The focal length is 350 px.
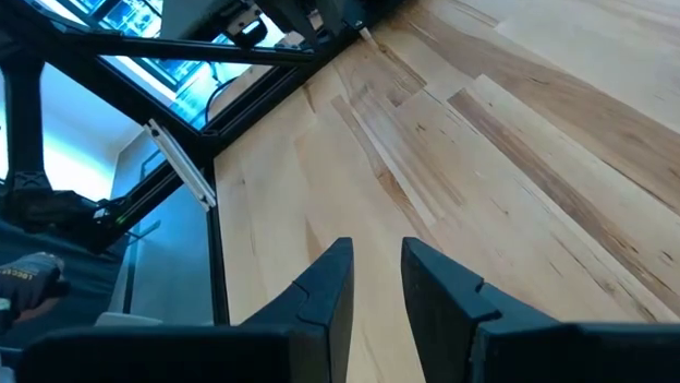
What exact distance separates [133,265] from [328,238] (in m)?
2.244

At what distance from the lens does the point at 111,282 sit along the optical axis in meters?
2.173

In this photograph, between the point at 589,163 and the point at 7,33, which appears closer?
the point at 589,163

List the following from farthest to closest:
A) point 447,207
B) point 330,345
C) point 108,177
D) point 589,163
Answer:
point 108,177
point 447,207
point 589,163
point 330,345

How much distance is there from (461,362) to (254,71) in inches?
26.00

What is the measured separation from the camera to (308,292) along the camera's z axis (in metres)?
0.069

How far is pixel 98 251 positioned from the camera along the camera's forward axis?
0.627 metres

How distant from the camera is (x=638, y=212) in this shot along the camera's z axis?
0.222 metres

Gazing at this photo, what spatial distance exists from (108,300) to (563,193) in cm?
247.3

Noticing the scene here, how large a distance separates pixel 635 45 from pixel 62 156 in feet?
12.187

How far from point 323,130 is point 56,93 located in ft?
11.635

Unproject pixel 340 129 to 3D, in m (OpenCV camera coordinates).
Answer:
(0.001, -0.077, 0.438)

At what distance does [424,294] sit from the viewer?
0.270ft

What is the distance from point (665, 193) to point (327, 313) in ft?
0.865

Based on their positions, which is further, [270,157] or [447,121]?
[270,157]

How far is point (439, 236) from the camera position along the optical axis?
11.52 inches

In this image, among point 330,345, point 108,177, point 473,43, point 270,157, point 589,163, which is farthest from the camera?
point 108,177

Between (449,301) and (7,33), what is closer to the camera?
(449,301)

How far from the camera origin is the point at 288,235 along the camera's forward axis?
395 millimetres

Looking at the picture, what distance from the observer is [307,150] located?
0.455m

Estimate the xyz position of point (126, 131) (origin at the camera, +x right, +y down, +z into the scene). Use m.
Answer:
(-2.070, -0.583, 3.454)

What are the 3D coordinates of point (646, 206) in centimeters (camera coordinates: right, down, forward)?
(19.8, 1.0, 22.1)

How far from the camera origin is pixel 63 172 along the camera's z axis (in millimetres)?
2934
